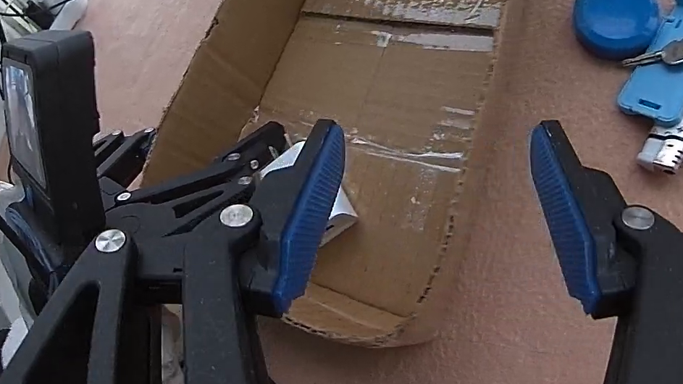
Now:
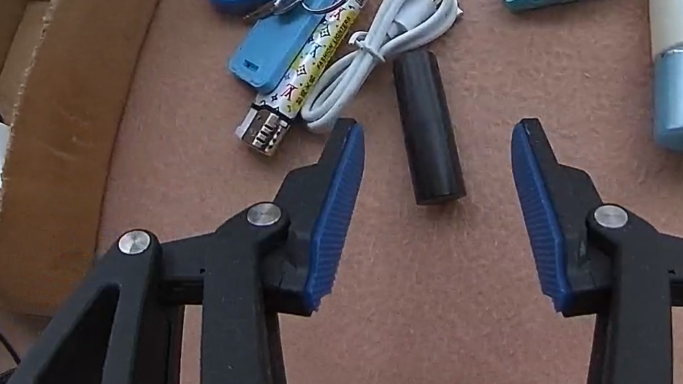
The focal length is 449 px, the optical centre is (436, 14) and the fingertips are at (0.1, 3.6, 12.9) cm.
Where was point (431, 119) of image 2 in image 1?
out of view
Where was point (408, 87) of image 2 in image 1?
out of view
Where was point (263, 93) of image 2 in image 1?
[666, 126]
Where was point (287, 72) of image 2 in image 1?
out of view
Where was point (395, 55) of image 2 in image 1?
out of view
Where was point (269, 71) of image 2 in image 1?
[673, 109]
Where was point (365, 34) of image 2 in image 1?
out of view
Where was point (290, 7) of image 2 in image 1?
out of view
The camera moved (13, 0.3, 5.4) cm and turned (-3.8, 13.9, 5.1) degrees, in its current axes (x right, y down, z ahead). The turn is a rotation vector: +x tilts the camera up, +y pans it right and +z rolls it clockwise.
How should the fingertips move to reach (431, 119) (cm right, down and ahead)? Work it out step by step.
In image 1: out of view, so can't triangulate
Depth: about 14.3 cm
Right of the camera = (x - centre x) * depth / focal length = (431 - 436) * 14.3 / 449 = -0.2 cm
Down from the camera = (y - centre y) * depth / focal length = (119 - 14) * 14.3 / 449 = 3.3 cm
Offset = (right, down, depth) - fingertips = (-0.2, 3.3, 14.3) - (0.1, 3.6, 12.9) = (-0.3, -0.3, 1.4) cm
Between the fingers? maybe
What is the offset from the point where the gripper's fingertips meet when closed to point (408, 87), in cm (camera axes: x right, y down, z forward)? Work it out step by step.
In image 1: out of view, so can't triangulate
Depth: about 15.0 cm
Right of the camera = (x - centre x) * depth / focal length = (408 - 436) * 15.0 / 449 = -0.9 cm
Down from the camera = (y - centre y) * depth / focal length = (87 - 14) * 15.0 / 449 = 2.4 cm
Offset = (right, down, depth) - fingertips = (-0.9, 2.4, 15.0) - (0.1, 3.6, 12.9) = (-1.0, -1.2, 2.1) cm
Between the fingers? no
